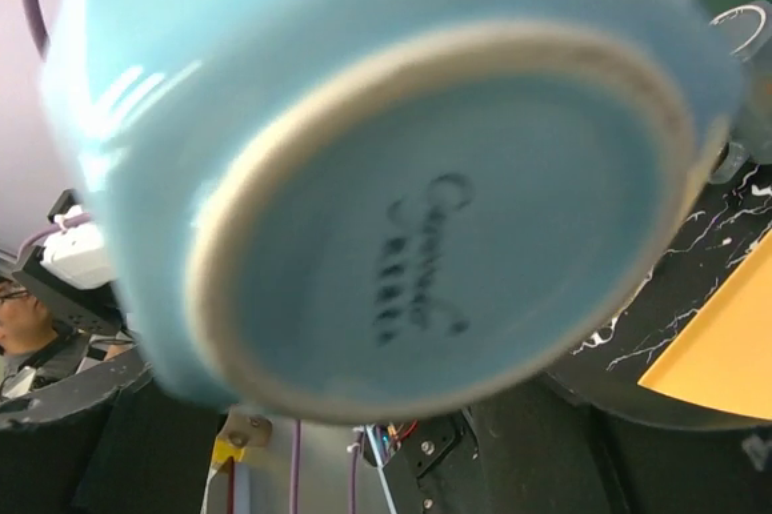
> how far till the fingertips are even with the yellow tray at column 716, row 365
Approximately 3.5 inches
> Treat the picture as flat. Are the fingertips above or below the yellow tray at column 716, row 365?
Above
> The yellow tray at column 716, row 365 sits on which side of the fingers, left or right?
Right
